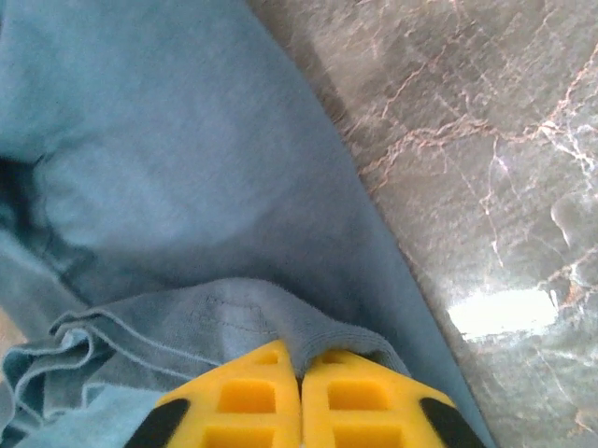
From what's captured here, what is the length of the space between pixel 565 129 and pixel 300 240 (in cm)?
8.2

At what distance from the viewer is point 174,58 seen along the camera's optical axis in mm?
115

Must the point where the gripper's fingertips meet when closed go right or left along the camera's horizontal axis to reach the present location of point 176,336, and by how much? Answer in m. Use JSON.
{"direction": "left", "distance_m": 0.042}

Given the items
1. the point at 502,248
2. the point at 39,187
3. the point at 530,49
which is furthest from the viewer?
the point at 39,187

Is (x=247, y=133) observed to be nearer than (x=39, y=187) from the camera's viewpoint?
Yes

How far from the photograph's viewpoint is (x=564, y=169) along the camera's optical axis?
10.0cm

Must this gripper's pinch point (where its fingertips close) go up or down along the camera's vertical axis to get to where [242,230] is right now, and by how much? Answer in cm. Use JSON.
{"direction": "up", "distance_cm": 3.2}

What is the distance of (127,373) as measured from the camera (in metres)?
0.125

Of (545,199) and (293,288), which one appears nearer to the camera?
(545,199)

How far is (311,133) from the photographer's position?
114 millimetres

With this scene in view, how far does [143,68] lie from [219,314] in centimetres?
8.4

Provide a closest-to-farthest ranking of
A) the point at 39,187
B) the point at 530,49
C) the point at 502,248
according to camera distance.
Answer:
the point at 530,49
the point at 502,248
the point at 39,187

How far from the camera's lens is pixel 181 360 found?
0.394 feet

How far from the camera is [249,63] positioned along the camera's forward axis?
0.110m

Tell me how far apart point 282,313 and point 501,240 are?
0.070m

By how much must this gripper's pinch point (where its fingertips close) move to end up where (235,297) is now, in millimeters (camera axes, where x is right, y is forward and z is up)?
(-22, 26, 10)

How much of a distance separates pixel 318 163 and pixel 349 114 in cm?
1.8

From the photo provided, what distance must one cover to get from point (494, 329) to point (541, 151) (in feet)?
0.201

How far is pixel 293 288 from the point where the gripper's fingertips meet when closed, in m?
0.038

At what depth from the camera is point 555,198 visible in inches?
4.06

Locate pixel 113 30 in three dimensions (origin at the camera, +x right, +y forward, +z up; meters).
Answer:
(-0.060, 0.115, 0.061)

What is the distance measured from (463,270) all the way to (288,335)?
65mm

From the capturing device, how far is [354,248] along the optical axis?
0.123 m

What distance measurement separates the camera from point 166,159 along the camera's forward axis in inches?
4.97

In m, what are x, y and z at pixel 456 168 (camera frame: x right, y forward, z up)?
(0.046, 0.108, 0.016)

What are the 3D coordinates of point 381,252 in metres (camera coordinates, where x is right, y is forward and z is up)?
(0.026, 0.122, -0.011)
